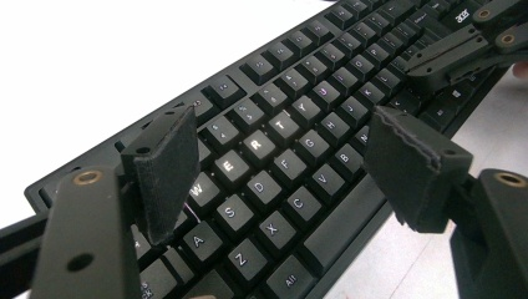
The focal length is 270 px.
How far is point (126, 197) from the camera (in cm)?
7.2
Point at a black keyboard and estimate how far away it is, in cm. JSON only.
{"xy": [287, 209], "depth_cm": 13.3}
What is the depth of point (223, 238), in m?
0.123
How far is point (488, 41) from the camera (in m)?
0.151
